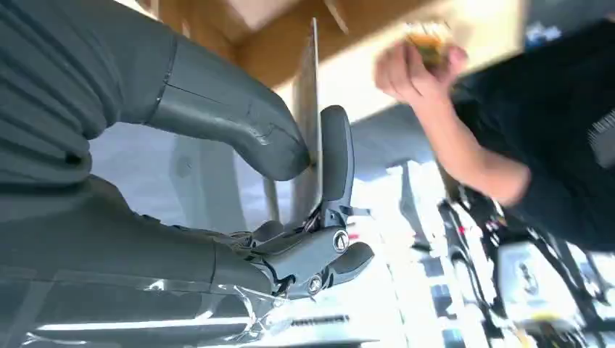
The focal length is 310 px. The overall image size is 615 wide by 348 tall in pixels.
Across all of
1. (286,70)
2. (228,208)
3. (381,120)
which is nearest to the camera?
(286,70)

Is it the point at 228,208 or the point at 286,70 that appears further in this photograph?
the point at 228,208

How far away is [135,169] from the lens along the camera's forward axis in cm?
234.7

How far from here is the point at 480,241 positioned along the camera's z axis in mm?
1637

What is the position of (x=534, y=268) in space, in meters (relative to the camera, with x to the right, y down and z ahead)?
(1.025, 0.420, 1.409)

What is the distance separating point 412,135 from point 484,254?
1.399 metres

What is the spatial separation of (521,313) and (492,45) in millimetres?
1424

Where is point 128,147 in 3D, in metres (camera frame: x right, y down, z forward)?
(-1.178, -0.188, 2.048)

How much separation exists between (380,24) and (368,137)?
8.191 feet

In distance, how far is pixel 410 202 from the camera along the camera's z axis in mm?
3293

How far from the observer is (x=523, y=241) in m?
1.469

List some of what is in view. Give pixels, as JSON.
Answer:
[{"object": "card", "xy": [314, 108]}]

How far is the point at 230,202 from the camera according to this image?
1277mm

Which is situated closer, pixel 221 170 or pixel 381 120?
pixel 221 170

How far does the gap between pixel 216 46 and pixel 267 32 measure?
0.042 meters

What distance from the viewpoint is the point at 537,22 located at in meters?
0.413

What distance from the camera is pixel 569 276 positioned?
4.522 feet

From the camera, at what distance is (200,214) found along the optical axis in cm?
117.6
